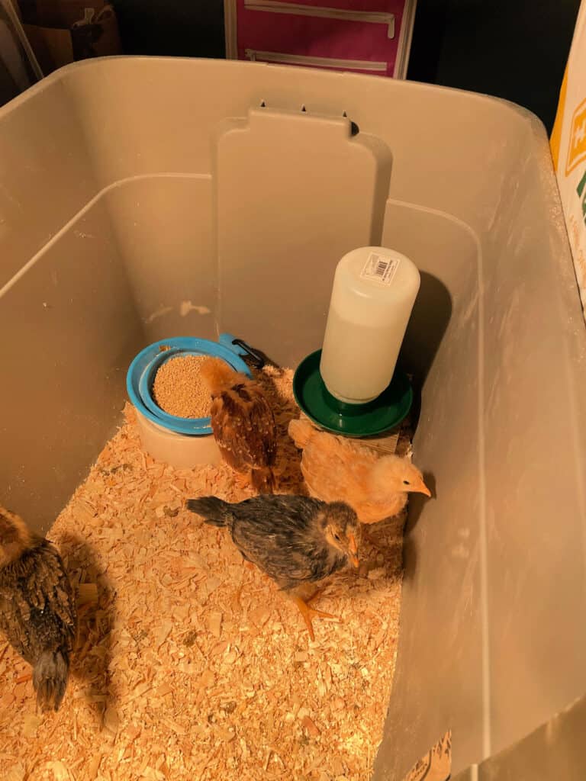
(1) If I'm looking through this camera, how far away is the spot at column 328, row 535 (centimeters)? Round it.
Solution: 59
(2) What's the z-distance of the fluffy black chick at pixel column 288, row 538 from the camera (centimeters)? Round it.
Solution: 60
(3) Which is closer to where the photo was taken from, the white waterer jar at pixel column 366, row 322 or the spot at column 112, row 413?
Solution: white waterer jar at pixel column 366, row 322
